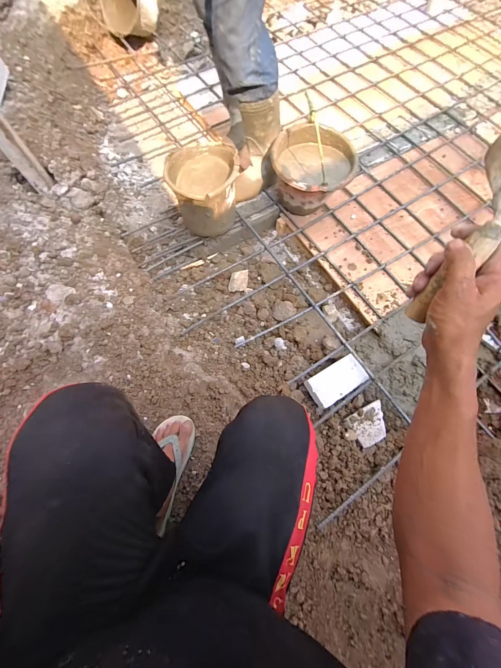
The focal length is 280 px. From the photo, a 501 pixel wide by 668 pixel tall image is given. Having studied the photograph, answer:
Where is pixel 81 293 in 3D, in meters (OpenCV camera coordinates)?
(-0.490, -0.117, 0.804)

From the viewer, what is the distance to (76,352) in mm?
738

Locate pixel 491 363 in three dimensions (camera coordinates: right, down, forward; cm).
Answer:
(75.6, 9.2, 86.6)

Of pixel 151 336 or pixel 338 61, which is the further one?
pixel 338 61

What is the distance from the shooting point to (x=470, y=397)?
10.94 inches

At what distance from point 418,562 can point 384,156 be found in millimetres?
1365

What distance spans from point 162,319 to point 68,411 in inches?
24.97

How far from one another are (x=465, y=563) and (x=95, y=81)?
84.23 inches

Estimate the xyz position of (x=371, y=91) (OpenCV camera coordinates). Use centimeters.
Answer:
(55.1, -110.5, 125.9)

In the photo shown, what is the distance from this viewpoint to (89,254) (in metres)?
0.881

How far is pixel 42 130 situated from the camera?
3.479 feet

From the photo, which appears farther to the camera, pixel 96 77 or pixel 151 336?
pixel 96 77

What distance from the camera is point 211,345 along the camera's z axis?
35.31 inches

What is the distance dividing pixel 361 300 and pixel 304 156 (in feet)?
1.751

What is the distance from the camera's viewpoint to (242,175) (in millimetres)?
1015

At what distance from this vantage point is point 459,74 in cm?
129.1

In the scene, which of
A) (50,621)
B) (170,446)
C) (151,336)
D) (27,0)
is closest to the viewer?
(50,621)

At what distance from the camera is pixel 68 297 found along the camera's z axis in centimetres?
79.0

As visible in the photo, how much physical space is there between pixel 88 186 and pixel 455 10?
2105mm

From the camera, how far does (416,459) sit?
311 mm

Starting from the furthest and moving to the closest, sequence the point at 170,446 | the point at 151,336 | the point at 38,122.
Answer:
the point at 38,122 > the point at 151,336 > the point at 170,446

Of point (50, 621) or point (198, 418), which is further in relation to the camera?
point (198, 418)

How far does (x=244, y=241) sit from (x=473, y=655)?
1059mm
